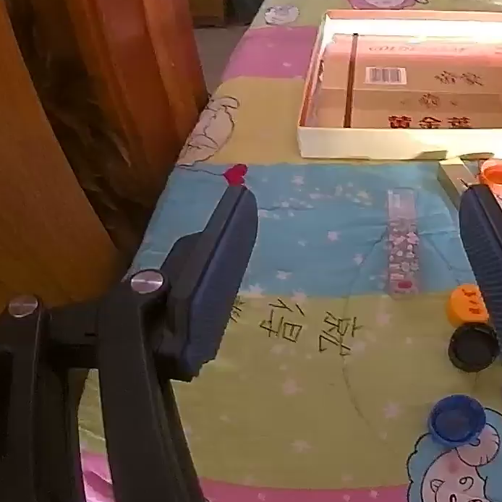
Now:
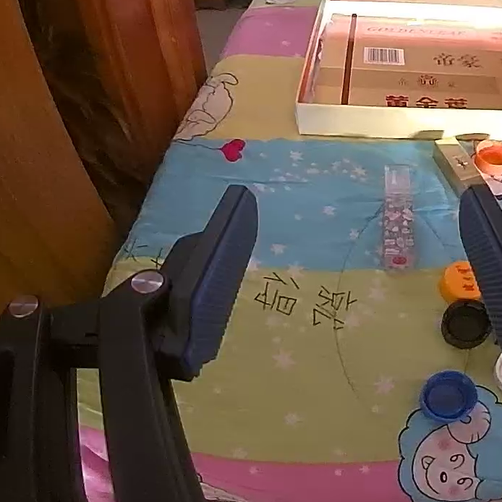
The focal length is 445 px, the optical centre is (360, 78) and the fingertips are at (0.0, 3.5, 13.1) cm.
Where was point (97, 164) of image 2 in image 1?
[98, 191]
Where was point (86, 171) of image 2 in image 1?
[87, 198]
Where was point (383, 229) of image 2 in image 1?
[388, 254]
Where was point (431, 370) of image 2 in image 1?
[438, 395]
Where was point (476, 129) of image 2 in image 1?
[480, 148]
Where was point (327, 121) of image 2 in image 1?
[329, 144]
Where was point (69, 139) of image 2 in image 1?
[68, 167]
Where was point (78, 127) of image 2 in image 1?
[78, 155]
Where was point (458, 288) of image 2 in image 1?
[464, 311]
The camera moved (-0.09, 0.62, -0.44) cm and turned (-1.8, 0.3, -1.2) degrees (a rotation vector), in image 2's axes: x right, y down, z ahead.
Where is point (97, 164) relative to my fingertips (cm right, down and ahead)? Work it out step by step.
Same point in image 1: (98, 191)
Lens distortion: too large to triangulate
Estimated depth ≈ 27.0 cm
Right of the camera ≈ -18.6 cm
Down from the camera ≈ 6.0 cm
From the fingertips = (right, down, depth) − fingertips = (-18.6, 6.0, 27.0) − (0.0, 3.5, 13.1) = (-18.6, 2.5, 13.9) cm
Would the fingertips close on that exact spot? no
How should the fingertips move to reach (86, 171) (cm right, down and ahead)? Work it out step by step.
Same point in image 1: (87, 198)
Lens distortion: too large to triangulate
Estimated depth ≈ 25.7 cm
Right of the camera ≈ -18.7 cm
Down from the camera ≈ 6.3 cm
From the fingertips = (right, down, depth) − fingertips = (-18.7, 6.3, 25.7) − (0.0, 3.5, 13.1) = (-18.7, 2.8, 12.6) cm
Would the fingertips close on that exact spot? no
